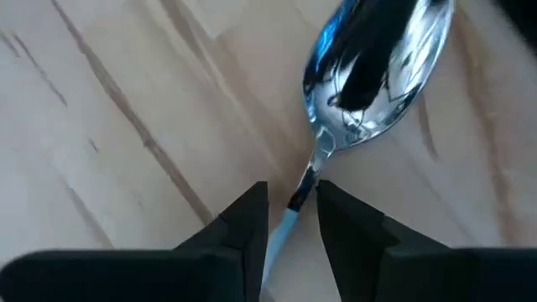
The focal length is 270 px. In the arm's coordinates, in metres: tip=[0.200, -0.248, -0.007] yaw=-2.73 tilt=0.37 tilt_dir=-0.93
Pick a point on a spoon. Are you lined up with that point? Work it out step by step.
Spoon: at (374, 71)
Spot straight below the gripper: (294, 196)
Gap right in the picture ~ 0.028 m
Gap up in the picture ~ 0.048 m
Picture right, in the arm's axes = (cos(yaw), sin(yaw)) = (cos(-2.73), sin(-2.73)) = (-0.916, -0.400)
Picture up, in the arm's axes = (-sin(yaw), cos(yaw)) = (0.400, -0.916)
Move = gap right * picture right + gap up * picture up = 0.028 * (-0.916, -0.400) + 0.048 * (0.400, -0.916) = (-0.006, -0.055) m
Target = tip + move = (0.200, -0.248) + (-0.006, -0.055) = (0.194, -0.303) m
Distance to move = sqrt((-0.006)**2 + (-0.055)**2) = 0.055 m
Lined up (within 0.02 m)? 0.055 >= 0.02, so no
